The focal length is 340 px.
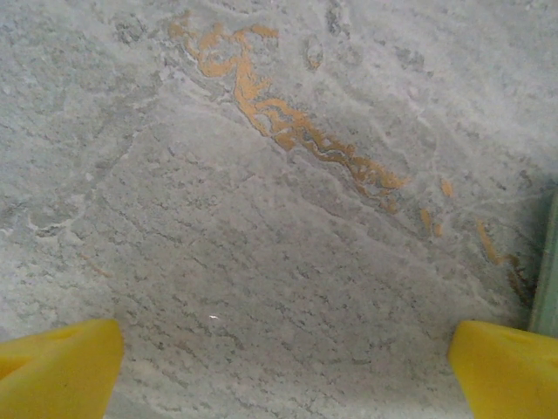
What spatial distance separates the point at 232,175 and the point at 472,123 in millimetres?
62

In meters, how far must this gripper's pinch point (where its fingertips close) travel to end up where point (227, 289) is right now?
0.021

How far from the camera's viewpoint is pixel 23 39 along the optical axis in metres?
0.090

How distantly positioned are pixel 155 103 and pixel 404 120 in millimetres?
64

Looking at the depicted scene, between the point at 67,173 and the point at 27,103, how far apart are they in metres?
0.021

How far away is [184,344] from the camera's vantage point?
99 millimetres

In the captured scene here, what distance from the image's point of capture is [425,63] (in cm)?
8.3

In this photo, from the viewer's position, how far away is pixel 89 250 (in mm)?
97

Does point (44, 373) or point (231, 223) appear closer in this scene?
point (44, 373)

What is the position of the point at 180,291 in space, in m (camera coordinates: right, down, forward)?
(-0.029, 0.023, 0.097)

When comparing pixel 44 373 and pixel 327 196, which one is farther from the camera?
pixel 327 196

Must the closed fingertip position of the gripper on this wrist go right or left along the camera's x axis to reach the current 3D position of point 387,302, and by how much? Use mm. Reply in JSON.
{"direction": "right", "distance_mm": 27}

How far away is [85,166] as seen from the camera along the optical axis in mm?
94

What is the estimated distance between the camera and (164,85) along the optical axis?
8.9cm

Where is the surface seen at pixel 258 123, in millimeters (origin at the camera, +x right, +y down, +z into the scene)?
(-6, -22, 88)

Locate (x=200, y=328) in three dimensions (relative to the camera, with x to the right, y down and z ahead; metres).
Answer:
(-0.024, 0.034, 0.098)

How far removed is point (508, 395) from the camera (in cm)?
7.2

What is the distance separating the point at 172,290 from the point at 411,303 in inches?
2.61

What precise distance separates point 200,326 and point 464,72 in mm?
96

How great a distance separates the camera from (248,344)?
0.319 feet

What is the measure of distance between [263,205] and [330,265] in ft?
0.079

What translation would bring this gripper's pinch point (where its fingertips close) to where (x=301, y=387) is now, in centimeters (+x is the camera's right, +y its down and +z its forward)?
(0.4, 1.6, 0.5)

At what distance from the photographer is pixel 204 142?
90 mm

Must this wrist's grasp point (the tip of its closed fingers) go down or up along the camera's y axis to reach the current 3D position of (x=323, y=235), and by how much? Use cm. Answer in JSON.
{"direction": "up", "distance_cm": 2.8}
